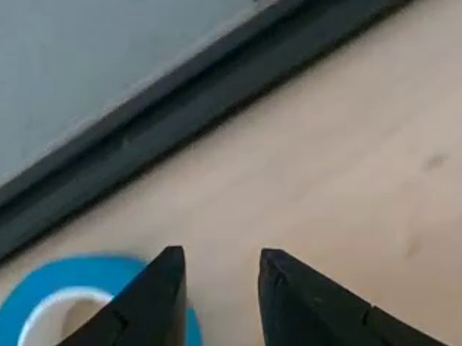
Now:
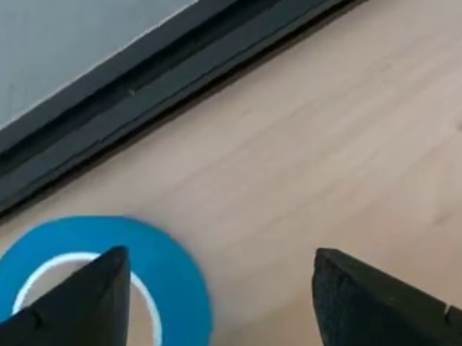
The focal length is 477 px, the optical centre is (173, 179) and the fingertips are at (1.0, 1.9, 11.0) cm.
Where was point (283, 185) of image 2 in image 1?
[270, 219]
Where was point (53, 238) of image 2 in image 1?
[56, 274]
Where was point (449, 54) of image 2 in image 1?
[417, 99]
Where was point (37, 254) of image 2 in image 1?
[42, 290]
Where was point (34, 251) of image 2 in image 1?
[39, 287]
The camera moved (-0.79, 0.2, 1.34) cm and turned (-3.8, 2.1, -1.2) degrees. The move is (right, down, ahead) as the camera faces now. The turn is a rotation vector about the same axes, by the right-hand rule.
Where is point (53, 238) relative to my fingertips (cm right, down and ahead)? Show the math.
Same point in image 1: (56, 274)
Lens distortion: small
Without the rotation = (56, 274) rotated by (3.8, -2.1, 1.2) degrees = (37, 240)
Shift in x = 37 - 53 = -16 px
Pixels from centre = 37 - 173 = -136 px
Depth = (focal length × move right - pixels from centre × move ahead) / shift = (477 × (-0.79) - (-136) × 1.34) / (-16) = (-376.83 - (-182.24)) / (-16) = -194.59 / (-16) = 12.2 cm
Right of the camera = (x - centre x) × depth / focal length = (53 - 173) × 12.2 / 477 = -3.1 cm
Down from the camera = (y - centre y) × depth / focal length = (238 - 179) × 12.2 / 477 = 1.5 cm
Offset = (right, down, depth) - fingertips = (-3.1, 1.5, 12.2) - (1.0, 1.9, 11.0) = (-4.1, -0.4, 1.2) cm
Would the fingertips close on that exact spot? maybe
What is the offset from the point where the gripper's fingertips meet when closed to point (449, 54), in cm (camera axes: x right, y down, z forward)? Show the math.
Same point in image 1: (417, 99)
Lens distortion: small
Without the rotation = (417, 99) rotated by (3.8, -2.1, 1.2) degrees = (400, 73)
Shift in x = 400 - 449 = -49 px
Pixels from centre = 400 - 173 = 227 px
Depth = (focal length × move right - pixels from centre × move ahead) / shift = (477 × (-0.79) - 227 × 1.34) / (-49) = (-376.83 - 304.18) / (-49) = -681.01 / (-49) = 13.9 cm
Right of the camera = (x - centre x) × depth / focal length = (449 - 173) × 13.9 / 477 = 8.0 cm
Down from the camera = (y - centre y) × depth / focal length = (54 - 179) × 13.9 / 477 = -3.6 cm
Offset = (right, down, depth) - fingertips = (8.0, -3.6, 13.9) - (1.0, 1.9, 11.0) = (7.0, -5.5, 2.9) cm
Would the fingertips close on that exact spot? no
